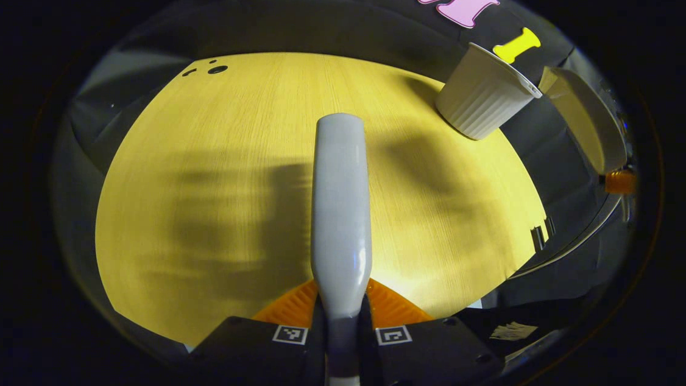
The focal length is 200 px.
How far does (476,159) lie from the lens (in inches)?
10.69

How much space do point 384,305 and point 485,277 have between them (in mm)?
192

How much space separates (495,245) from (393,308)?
0.22m

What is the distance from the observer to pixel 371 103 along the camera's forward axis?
259 mm

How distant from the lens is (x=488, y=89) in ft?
0.62

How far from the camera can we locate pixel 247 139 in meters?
0.18

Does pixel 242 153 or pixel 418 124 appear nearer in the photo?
pixel 242 153

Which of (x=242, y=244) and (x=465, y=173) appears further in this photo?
(x=465, y=173)

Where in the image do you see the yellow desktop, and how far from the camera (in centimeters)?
(228, 181), 16.0 centimeters

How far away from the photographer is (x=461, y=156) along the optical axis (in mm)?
260

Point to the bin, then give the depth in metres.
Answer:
[483,98], 0.208 metres

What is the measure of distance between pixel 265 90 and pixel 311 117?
93 millimetres

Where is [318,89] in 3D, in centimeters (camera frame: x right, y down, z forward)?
(-3.6, -17.3, 24.7)

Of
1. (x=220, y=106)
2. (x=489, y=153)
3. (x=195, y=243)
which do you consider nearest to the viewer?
(x=195, y=243)

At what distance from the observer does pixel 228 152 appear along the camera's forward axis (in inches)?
6.74

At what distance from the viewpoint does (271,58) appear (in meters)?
0.27

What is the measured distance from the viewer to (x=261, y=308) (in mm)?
120

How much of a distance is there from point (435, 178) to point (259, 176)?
0.20 meters

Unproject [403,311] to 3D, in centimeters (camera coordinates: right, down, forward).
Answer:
(3.2, 7.2, 8.2)
